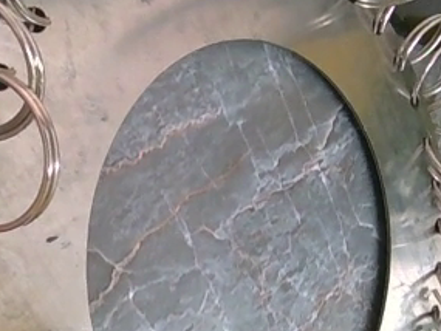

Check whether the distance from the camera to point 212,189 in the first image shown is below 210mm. yes
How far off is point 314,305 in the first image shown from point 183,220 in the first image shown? Straight line: 43mm.
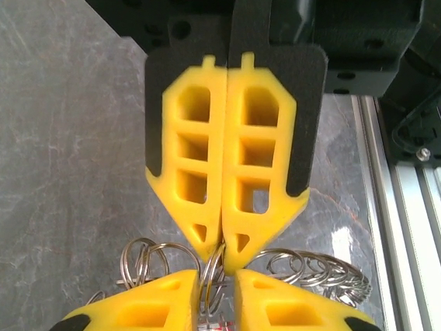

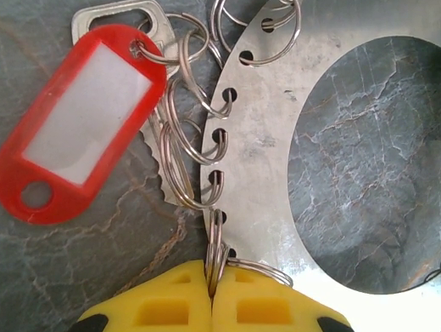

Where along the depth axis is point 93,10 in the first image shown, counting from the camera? Close to 102mm.
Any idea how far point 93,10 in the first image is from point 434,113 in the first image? Roughly 111mm in a straight line.
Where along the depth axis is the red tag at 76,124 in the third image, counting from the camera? Approximately 72mm.
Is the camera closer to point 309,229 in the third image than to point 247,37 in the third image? no
